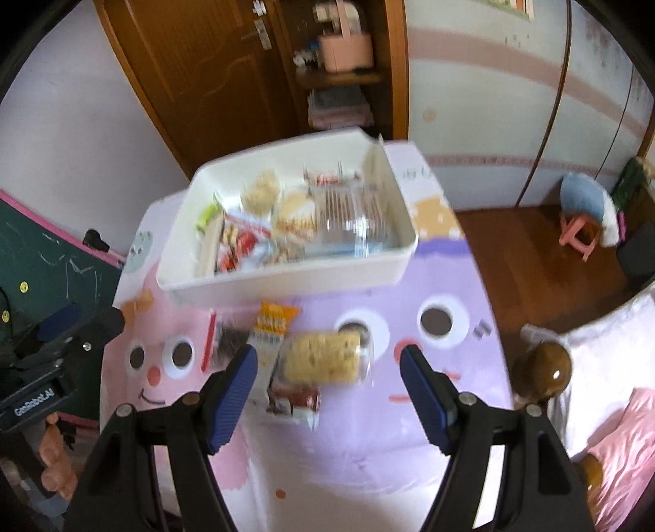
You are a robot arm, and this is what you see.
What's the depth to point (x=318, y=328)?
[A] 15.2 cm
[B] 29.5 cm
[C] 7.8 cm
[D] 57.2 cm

[B] 29.5 cm

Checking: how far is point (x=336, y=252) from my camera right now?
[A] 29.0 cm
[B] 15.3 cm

[A] 29.0 cm

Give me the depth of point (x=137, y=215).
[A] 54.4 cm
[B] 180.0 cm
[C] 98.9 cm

[C] 98.9 cm

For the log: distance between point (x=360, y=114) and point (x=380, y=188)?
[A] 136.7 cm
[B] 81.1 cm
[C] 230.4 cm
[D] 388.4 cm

[B] 81.1 cm

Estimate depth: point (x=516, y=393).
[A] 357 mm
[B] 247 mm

[A] 357 mm

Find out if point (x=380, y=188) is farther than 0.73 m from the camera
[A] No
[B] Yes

[A] No

